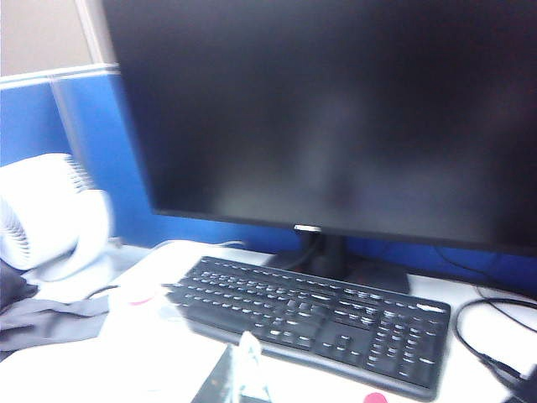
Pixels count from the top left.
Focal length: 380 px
How long is it, the keyboard? 0.431 meters.
Find the distance between the grey cloth near x=30, y=322 and the camera. 0.600 meters.
